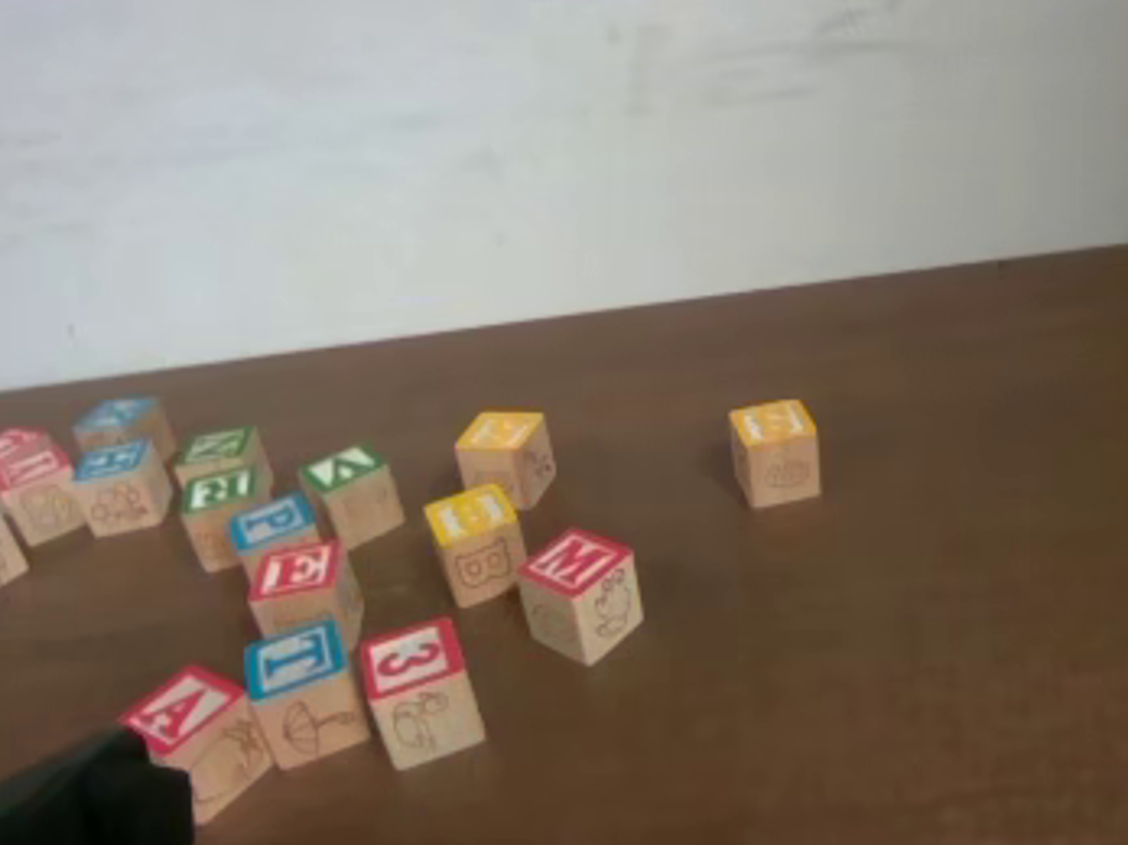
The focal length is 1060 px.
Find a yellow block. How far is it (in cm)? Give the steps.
Position in the image: (466, 515)
Edges: (434, 527), (507, 500)
Size in the image = sqrt((507 - 434)**2 + (527 - 500)**2) = 78 px
Real size ~ 2.9 cm
Depth = focal length * real size / size in the image = 1060 * 2.9 / 78 = 39.4 cm
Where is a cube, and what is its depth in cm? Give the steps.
Position in the image: (300, 677)
Edges: (284, 634), (324, 754)
Size in the image = sqrt((324 - 284)**2 + (754 - 634)**2) = 126 px
Real size ~ 4.1 cm
Depth = focal length * real size / size in the image = 1060 * 4.1 / 126 = 34.5 cm
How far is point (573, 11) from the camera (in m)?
0.548
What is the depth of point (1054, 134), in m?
0.593
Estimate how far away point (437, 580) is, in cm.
41.9
